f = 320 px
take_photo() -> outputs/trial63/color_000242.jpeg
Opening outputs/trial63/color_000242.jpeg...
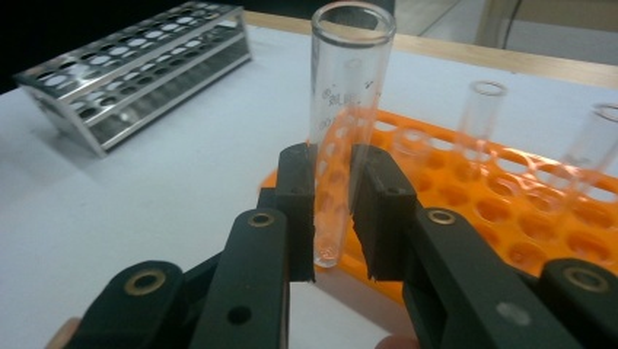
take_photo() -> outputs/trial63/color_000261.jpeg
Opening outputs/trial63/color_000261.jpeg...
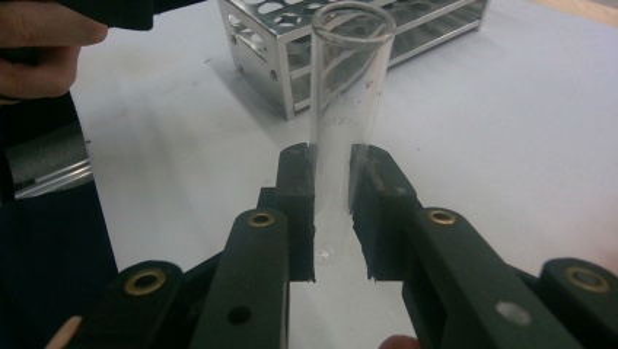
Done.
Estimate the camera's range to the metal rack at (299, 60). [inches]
9.3

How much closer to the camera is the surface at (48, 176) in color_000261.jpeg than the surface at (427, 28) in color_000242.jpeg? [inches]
39.4

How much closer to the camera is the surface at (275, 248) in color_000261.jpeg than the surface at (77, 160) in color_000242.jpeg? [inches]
10.6

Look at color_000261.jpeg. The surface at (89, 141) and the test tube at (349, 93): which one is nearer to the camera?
test tube at (349, 93)

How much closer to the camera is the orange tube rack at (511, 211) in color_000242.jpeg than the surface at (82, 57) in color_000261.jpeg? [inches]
6.9

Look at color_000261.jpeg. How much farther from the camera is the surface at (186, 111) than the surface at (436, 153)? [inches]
1.9

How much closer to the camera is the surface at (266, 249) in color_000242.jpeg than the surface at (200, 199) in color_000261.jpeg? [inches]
5.9

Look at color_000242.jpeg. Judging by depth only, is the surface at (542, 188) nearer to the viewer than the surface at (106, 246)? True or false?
True

